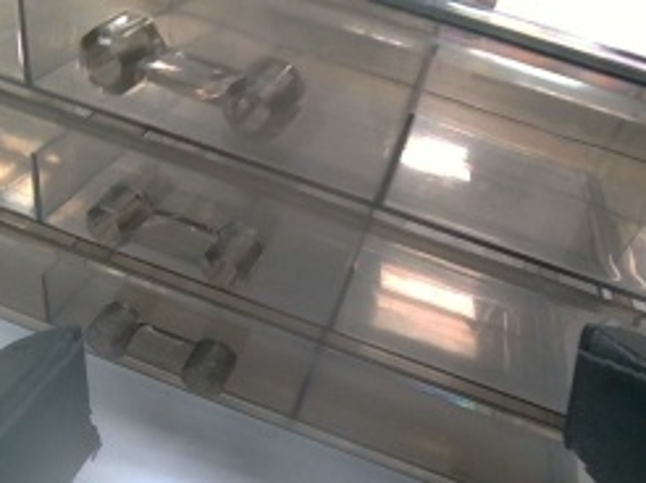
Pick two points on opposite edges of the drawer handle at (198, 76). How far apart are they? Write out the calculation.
Real size: about 3.6 cm
Edges: (82, 39), (297, 108)
Size in the image = sqrt((297 - 82)^2 + (108 - 39)^2) = 226 px
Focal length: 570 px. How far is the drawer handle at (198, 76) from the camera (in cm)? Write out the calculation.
Depth = focal length * real size / size in the image = 570 * 3.6 / 226 = 9.1 cm
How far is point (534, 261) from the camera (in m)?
0.102
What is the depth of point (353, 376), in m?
0.132
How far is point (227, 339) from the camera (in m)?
0.137
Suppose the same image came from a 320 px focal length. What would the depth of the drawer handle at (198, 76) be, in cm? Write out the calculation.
Depth = focal length * real size / size in the image = 320 * 3.6 / 226 = 5.1 cm
